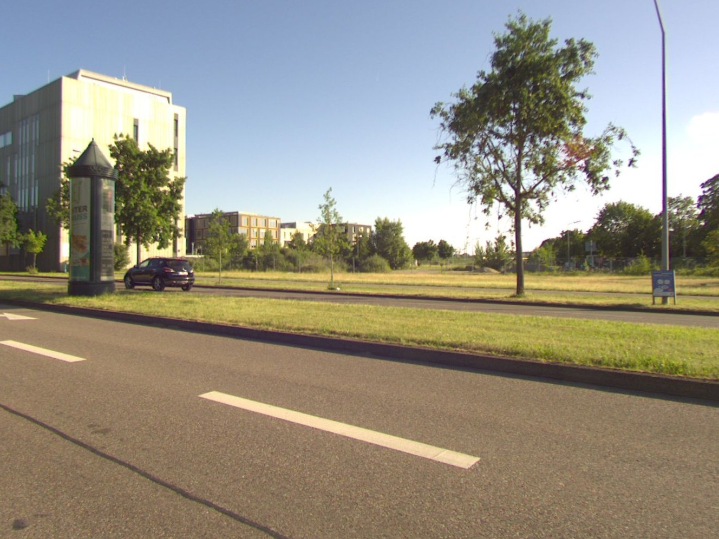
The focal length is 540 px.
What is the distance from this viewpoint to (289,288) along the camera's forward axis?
34.1 m

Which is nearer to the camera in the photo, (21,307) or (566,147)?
(21,307)

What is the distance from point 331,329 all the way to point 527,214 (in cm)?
1774

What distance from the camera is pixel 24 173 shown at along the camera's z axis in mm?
69945

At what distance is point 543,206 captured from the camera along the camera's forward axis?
81.0 ft

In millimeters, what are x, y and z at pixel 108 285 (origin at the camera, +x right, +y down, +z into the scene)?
(-8667, 552, 18044)

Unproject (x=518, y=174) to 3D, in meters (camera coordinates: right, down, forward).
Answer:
(6.40, -3.74, 22.22)

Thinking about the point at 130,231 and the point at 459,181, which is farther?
the point at 130,231

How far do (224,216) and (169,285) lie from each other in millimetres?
9861

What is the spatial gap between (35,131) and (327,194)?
191ft

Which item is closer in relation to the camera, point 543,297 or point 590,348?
point 590,348

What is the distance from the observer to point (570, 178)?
73.3 ft

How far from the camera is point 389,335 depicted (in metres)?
8.75

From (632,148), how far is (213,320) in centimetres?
1861

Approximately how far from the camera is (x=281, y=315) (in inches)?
465

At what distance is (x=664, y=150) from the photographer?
19741mm

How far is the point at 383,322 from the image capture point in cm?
1038

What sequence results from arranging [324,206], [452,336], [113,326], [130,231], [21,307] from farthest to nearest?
[130,231]
[324,206]
[21,307]
[113,326]
[452,336]

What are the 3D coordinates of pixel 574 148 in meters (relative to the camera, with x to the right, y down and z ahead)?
(7.76, -4.29, 20.10)

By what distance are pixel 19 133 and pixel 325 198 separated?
210ft

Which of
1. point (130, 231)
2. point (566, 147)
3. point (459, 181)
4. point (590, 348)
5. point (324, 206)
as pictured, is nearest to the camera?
point (590, 348)

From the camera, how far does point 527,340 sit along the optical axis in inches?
322

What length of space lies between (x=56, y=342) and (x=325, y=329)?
4.93 metres
